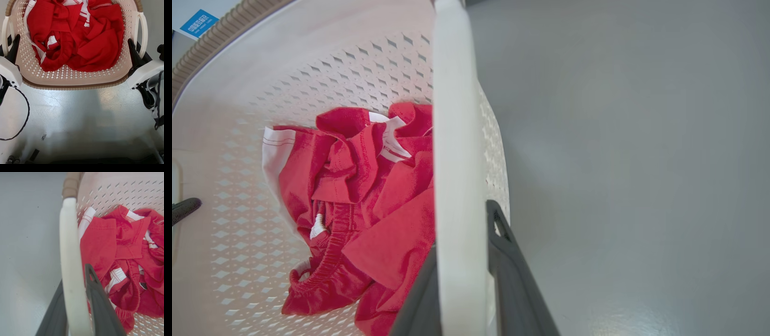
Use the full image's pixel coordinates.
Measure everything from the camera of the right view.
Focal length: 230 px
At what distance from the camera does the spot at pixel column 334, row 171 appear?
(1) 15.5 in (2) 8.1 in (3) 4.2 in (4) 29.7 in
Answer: (2)
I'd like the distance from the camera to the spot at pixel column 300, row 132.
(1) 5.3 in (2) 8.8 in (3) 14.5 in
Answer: (2)
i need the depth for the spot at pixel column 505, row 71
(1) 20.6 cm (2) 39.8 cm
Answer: (1)
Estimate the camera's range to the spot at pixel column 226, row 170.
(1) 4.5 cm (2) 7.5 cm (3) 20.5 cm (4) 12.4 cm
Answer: (3)
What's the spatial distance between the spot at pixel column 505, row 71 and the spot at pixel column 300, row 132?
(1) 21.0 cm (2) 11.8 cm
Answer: (1)
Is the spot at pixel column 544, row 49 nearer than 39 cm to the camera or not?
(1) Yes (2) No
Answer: (1)
